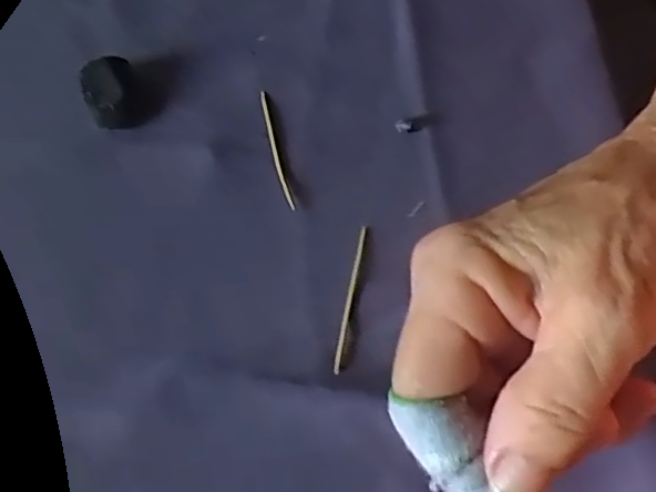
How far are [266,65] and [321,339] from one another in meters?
0.132

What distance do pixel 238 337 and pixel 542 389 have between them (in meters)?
0.126

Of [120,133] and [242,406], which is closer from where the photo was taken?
[242,406]

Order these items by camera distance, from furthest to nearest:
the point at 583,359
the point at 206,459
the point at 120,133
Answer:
the point at 120,133 → the point at 206,459 → the point at 583,359

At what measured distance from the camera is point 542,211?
0.605 ft

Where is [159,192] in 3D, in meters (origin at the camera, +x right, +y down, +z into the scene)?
(-0.071, -0.022, 0.291)

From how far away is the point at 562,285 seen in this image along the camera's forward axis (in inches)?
6.88

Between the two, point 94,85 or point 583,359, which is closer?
point 583,359

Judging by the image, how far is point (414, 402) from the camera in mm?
183

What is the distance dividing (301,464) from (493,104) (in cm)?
17.2

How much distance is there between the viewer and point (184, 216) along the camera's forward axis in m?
0.285

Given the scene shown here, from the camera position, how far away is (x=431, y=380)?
182mm

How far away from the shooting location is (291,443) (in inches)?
9.32

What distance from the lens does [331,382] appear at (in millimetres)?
249

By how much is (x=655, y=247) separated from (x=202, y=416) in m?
0.155

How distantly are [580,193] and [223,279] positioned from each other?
0.465ft

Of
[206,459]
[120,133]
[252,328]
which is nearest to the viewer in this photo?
[206,459]

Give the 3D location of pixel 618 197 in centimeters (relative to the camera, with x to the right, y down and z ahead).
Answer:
(7.6, -1.3, 18.0)

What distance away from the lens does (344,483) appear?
0.762 ft

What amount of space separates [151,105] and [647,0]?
446 millimetres

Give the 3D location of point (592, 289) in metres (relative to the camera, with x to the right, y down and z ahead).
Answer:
(0.063, 0.010, 0.166)

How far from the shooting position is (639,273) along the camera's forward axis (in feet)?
0.553

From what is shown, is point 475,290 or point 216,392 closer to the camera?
point 475,290
